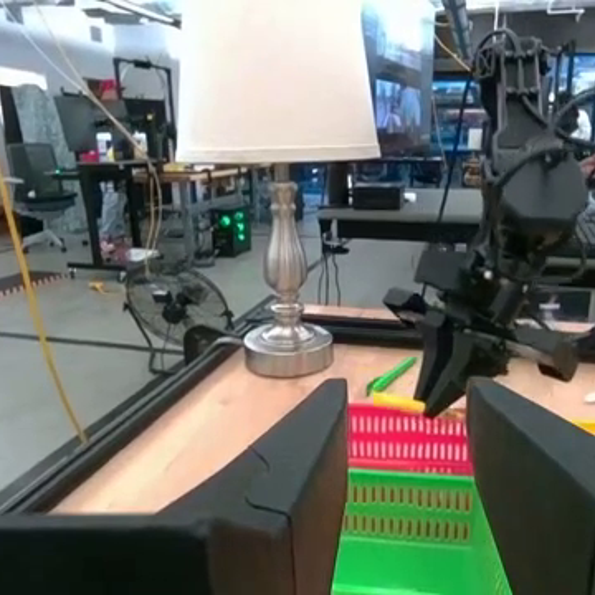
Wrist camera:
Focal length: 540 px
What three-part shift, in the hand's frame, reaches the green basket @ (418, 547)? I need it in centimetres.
4.1 cm right; 26.1 cm down; 22.4 cm forward
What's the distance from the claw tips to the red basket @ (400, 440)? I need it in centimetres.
43.8 cm
